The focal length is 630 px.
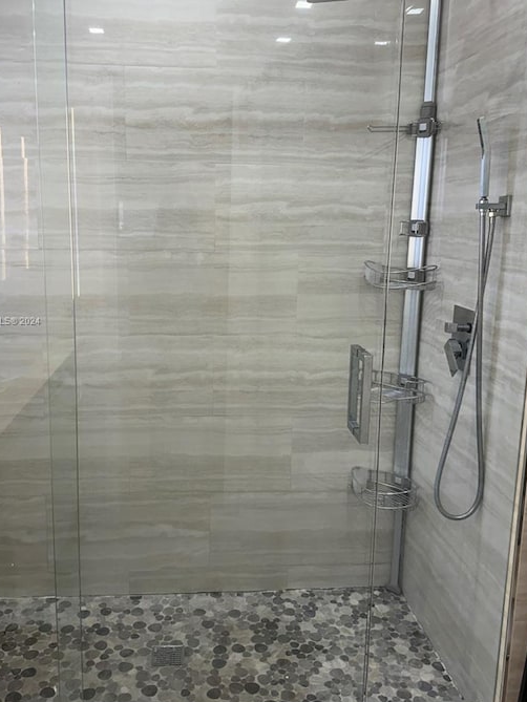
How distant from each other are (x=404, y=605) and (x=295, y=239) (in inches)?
51.8

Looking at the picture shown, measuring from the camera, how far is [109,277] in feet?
6.84

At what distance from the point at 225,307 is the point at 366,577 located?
3.59ft

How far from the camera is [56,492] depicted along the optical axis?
1981 millimetres

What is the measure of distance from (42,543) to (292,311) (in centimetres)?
115

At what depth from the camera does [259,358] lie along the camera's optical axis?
7.36ft

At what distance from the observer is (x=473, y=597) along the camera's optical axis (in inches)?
78.4

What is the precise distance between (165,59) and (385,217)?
0.89 metres

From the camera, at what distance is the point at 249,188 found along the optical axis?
2.10 meters

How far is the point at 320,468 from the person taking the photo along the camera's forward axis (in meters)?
2.31

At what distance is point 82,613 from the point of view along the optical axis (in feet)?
6.82

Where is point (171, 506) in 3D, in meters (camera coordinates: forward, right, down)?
(2.28, -0.33, 0.56)

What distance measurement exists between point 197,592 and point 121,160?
153cm

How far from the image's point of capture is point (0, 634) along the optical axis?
1.99 meters

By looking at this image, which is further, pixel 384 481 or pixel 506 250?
pixel 384 481

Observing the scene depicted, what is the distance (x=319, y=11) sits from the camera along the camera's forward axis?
6.49 ft

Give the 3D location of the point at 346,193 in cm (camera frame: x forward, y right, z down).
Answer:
(211, 28, -53)

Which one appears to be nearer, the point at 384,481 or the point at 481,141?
the point at 481,141

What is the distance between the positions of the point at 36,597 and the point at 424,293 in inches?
64.2

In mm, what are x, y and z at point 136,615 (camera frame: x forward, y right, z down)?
(2196, -436, 907)
